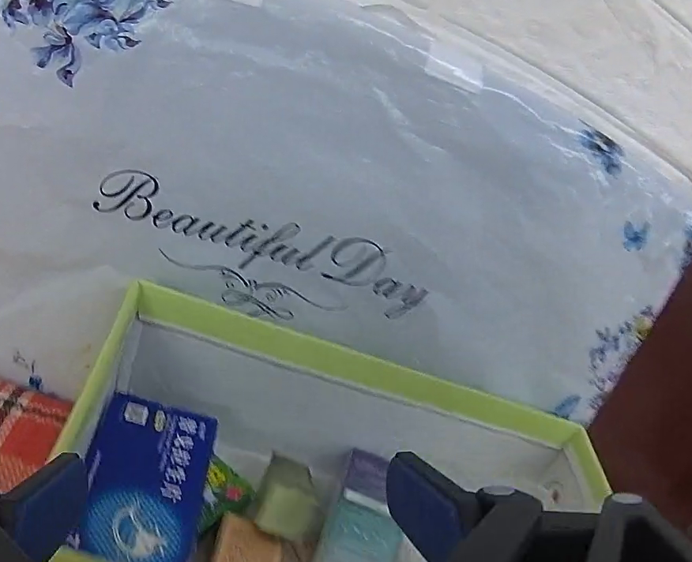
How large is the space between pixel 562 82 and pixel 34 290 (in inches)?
12.03

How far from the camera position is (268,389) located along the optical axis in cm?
30.7

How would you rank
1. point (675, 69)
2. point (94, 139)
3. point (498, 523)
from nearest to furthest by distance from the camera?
1. point (498, 523)
2. point (94, 139)
3. point (675, 69)

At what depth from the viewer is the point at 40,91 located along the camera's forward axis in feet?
0.776

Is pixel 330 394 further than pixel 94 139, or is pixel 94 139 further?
pixel 330 394

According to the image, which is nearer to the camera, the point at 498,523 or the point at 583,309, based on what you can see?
the point at 498,523

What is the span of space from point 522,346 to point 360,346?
0.096 meters

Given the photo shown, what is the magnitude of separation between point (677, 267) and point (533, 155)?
12.7 centimetres

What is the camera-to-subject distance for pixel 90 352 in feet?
1.000

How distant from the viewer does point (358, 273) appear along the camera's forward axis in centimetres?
29.7

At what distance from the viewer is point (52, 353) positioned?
0.302m

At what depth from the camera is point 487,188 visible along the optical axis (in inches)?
11.24

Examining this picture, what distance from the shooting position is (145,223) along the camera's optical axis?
0.273m

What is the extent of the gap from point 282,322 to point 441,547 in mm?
207

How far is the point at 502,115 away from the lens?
0.271 m

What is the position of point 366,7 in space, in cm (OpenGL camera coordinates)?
(1.4, 12.8, -25.5)

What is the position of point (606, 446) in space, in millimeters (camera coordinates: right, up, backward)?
(190, -112, -379)

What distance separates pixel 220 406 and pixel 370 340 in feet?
0.294

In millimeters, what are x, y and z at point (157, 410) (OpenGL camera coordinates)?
(-92, -64, -274)

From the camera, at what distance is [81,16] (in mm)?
225

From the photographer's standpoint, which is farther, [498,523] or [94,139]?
[94,139]

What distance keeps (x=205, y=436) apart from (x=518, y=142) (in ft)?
0.691

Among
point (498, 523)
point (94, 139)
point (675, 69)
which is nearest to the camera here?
point (498, 523)
